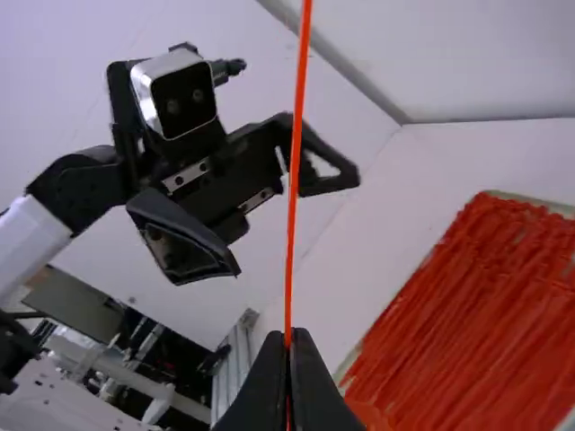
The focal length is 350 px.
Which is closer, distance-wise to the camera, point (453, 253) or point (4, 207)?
point (453, 253)

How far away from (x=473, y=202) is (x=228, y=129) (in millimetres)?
550

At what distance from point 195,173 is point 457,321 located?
13.39 inches

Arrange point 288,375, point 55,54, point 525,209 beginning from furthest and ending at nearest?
point 55,54 > point 525,209 > point 288,375

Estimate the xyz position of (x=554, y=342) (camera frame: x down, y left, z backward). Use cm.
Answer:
(10.9, -23.6, -30.9)

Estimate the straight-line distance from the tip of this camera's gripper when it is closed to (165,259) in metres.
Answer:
0.15

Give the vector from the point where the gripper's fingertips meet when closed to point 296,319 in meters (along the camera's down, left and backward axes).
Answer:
(0.178, -0.015, -0.660)

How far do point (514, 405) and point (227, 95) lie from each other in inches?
29.50

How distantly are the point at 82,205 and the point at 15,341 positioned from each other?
0.21m

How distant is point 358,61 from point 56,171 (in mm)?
705

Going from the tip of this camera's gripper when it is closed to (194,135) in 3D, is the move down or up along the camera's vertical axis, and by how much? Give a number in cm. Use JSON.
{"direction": "up", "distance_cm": 9.2}

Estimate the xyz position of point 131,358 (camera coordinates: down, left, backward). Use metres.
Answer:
(0.710, 0.801, -1.784)

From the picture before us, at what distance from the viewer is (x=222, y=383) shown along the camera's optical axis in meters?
0.79

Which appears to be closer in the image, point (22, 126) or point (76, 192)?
point (76, 192)

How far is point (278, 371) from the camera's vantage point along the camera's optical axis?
0.229 feet

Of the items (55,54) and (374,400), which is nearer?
(374,400)

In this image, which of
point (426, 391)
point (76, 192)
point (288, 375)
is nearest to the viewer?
point (288, 375)

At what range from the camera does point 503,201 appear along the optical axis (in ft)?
1.49

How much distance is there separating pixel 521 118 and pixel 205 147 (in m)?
0.55

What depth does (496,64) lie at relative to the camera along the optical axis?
50.1cm

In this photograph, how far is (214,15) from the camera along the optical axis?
762 mm

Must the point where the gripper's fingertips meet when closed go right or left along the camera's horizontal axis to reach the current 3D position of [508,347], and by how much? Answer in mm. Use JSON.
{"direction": "right", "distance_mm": 214}

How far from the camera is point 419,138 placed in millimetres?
774

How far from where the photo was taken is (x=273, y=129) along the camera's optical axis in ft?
0.87

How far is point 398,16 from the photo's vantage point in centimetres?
56.3

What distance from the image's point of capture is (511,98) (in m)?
0.54

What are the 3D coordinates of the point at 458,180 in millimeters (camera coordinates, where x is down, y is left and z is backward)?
(-63, -277, -572)
